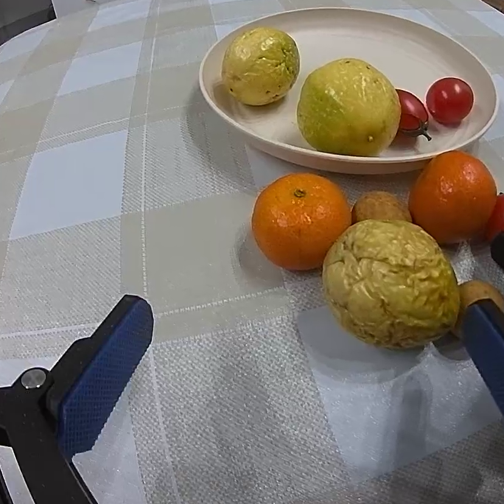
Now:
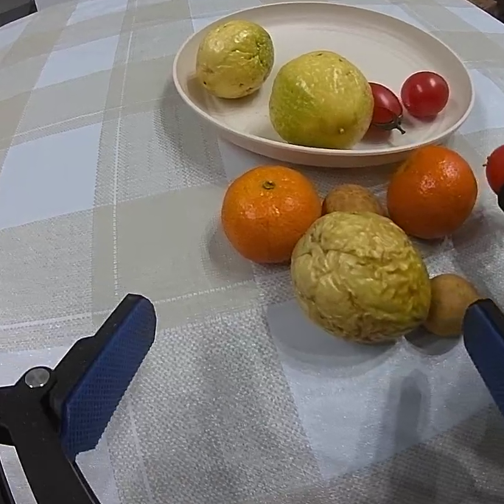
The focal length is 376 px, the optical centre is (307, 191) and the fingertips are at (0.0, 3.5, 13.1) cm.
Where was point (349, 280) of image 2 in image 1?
[382, 287]
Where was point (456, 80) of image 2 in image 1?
[480, 86]
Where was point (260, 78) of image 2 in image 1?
[286, 85]
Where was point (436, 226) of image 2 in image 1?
[454, 231]
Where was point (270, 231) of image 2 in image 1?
[302, 238]
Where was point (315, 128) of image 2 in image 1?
[344, 135]
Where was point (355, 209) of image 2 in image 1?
[386, 217]
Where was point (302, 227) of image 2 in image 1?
[333, 235]
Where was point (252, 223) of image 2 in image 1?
[284, 230]
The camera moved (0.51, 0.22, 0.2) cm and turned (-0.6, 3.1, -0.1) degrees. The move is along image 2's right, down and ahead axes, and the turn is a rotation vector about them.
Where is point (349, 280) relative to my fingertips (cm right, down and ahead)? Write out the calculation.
In image 1: (382, 287)
Lens distortion: too large to triangulate
Depth by eye: about 13.5 cm
Right of the camera = (x - centre x) * depth / focal length = (349 - 307) * 13.5 / 376 = 1.5 cm
Down from the camera = (y - centre y) * depth / focal length = (280 - 191) * 13.5 / 376 = 3.2 cm
Offset = (right, down, depth) - fingertips = (1.5, 3.2, 13.5) - (0.0, 3.5, 13.1) = (1.5, -0.3, 0.4) cm
If I closed now, would that point be between the fingertips? yes
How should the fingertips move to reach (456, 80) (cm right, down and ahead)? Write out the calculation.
In image 1: (480, 86)
Lens distortion: too large to triangulate
Depth by eye: about 29.9 cm
Right of the camera: about 13.0 cm
Down from the camera: about -9.6 cm
Offset = (right, down, depth) - fingertips = (13.0, -9.6, 29.9) - (0.0, 3.5, 13.1) = (13.0, -13.1, 16.8) cm
If I closed now, would that point be between the fingertips? no
